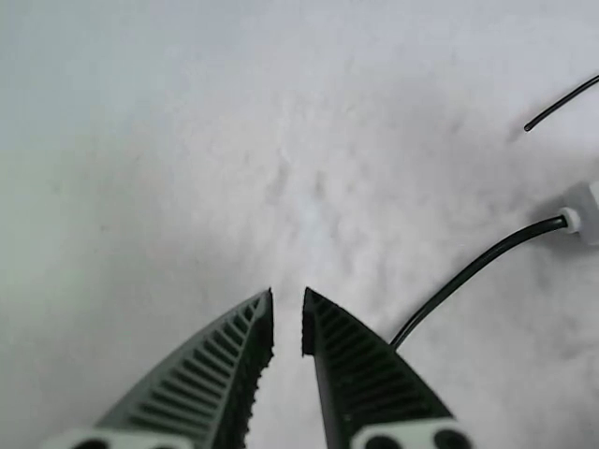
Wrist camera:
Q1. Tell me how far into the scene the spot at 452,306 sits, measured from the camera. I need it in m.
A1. 0.185

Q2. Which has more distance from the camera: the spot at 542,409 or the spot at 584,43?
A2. spot at 584,43

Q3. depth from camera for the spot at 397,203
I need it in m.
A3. 0.203

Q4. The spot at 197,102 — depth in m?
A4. 0.238

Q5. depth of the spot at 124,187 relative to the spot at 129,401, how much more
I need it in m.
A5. 0.142

